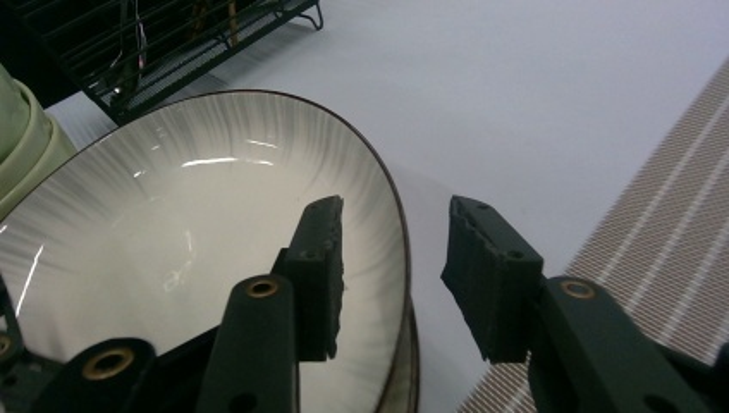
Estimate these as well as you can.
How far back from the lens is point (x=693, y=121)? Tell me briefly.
Approximately 19.4cm.
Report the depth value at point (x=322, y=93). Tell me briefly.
The camera is 28.6cm from point (x=322, y=93).
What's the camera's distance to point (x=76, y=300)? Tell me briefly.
Roughly 17.9cm.
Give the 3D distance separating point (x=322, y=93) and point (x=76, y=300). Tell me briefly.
My estimate is 20.0cm.
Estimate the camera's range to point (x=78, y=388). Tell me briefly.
5.0cm, roughly.
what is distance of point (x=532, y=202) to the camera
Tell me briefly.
Its depth is about 18.3cm.
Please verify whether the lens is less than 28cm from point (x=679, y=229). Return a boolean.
True
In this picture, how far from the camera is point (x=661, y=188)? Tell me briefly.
I'd estimate 17.2cm.
